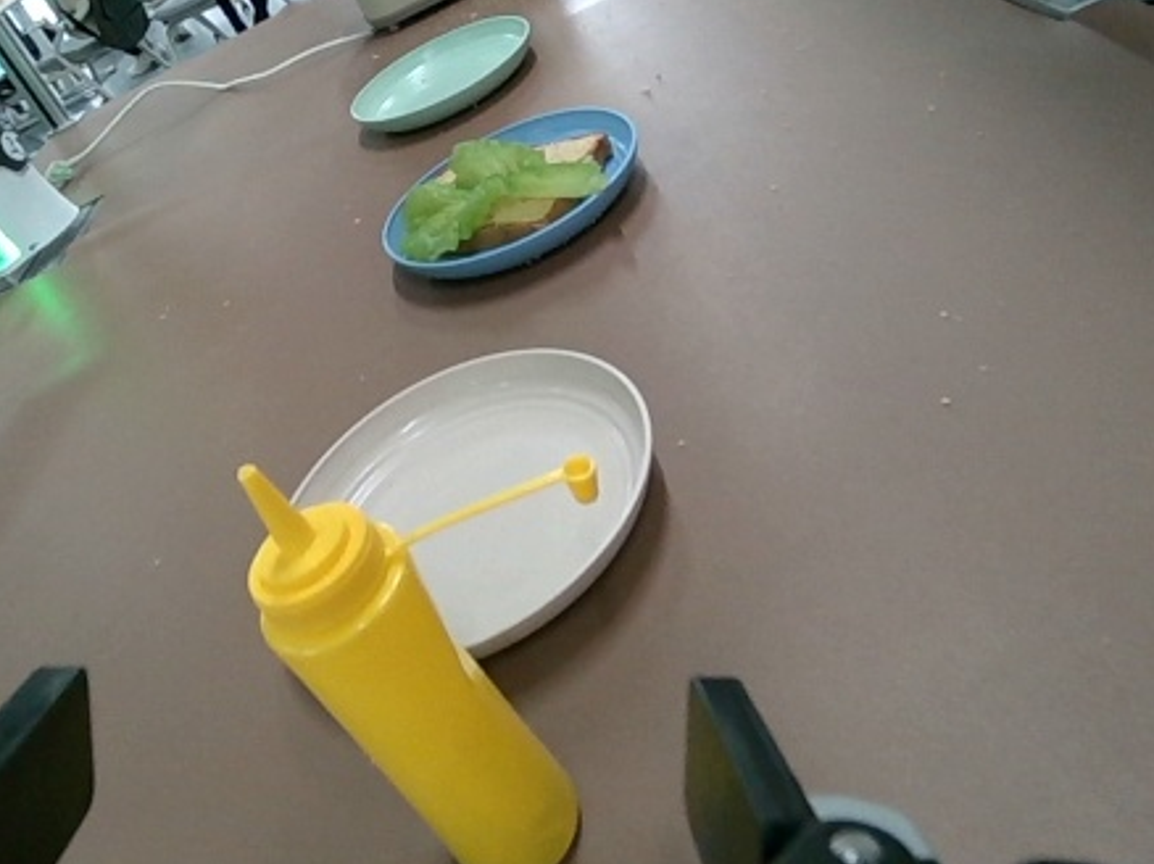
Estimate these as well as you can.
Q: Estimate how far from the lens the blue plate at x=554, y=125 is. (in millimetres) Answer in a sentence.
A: From where the picture was taken, the blue plate at x=554, y=125 is about 792 millimetres away.
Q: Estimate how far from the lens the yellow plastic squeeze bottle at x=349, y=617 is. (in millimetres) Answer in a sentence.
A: From where the picture was taken, the yellow plastic squeeze bottle at x=349, y=617 is about 270 millimetres away.
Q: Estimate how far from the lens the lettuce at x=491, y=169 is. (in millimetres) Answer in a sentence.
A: From where the picture was taken, the lettuce at x=491, y=169 is about 723 millimetres away.
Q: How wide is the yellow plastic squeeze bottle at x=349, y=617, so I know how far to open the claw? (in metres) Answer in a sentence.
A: Measured across, the yellow plastic squeeze bottle at x=349, y=617 comes to 0.040 metres.
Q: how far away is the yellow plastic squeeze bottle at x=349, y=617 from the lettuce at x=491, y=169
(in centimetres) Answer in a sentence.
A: Between the lettuce at x=491, y=169 and the yellow plastic squeeze bottle at x=349, y=617, the distance is 49.2 centimetres.
